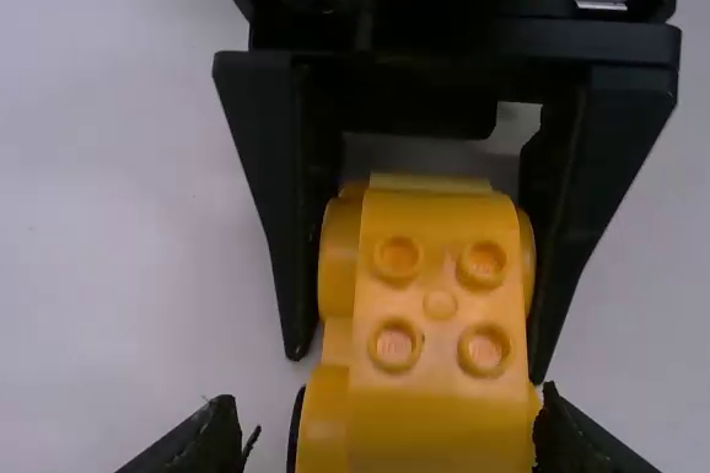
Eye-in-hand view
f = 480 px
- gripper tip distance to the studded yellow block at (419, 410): 7 mm
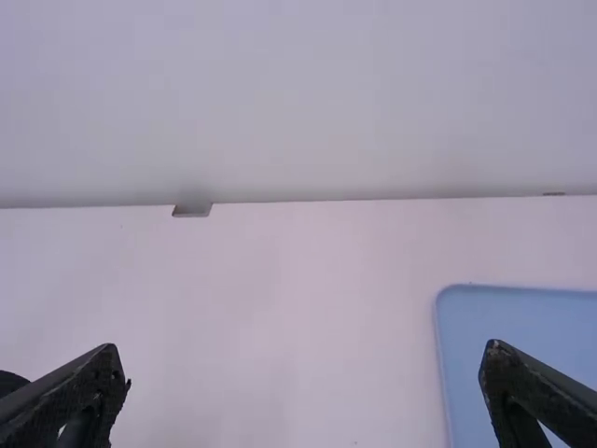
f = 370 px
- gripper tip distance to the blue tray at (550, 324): 427 mm
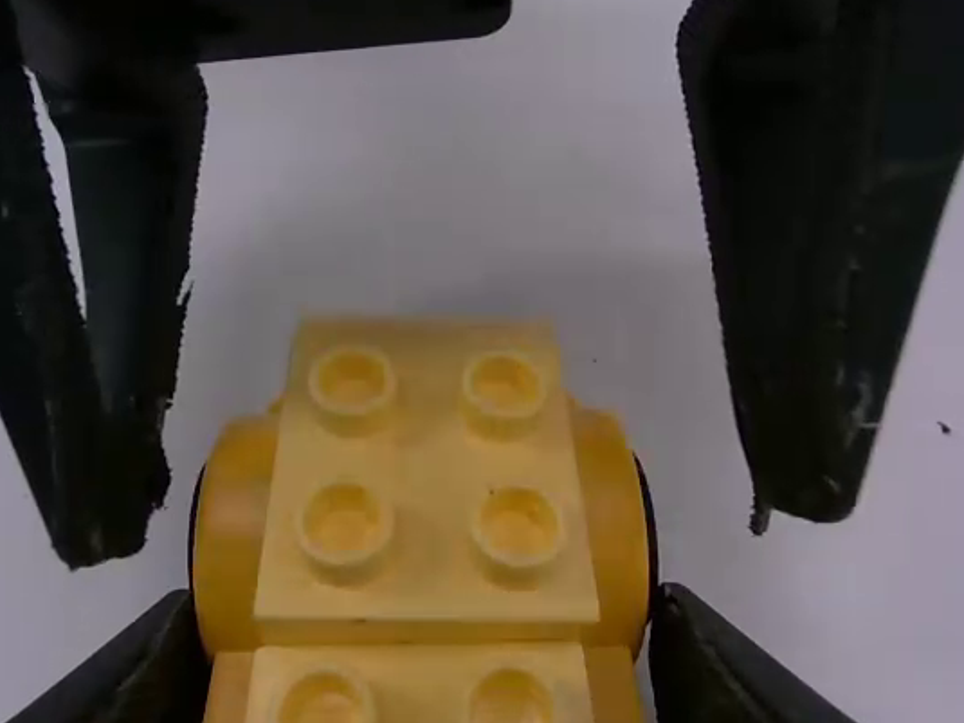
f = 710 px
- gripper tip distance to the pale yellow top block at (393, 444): 32 mm
